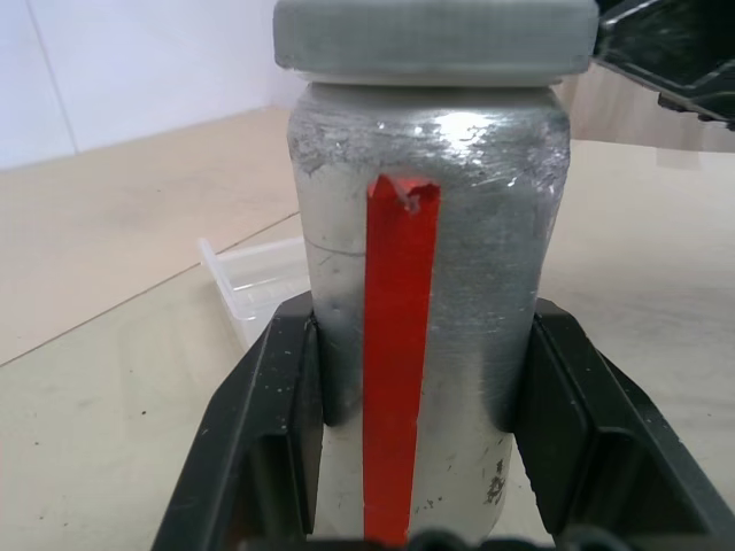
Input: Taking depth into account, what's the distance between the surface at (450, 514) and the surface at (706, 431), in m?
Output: Somewhere around 0.148m.
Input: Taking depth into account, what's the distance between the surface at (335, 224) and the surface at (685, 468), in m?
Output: Somewhere around 0.058m.
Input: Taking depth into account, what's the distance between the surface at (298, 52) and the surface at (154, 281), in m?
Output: Somewhere around 0.275m.
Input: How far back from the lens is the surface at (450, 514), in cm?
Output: Looks like 8.9cm.
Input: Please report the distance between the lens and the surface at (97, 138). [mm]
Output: It's roughly 594mm from the lens.
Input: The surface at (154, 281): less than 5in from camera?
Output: Nope.
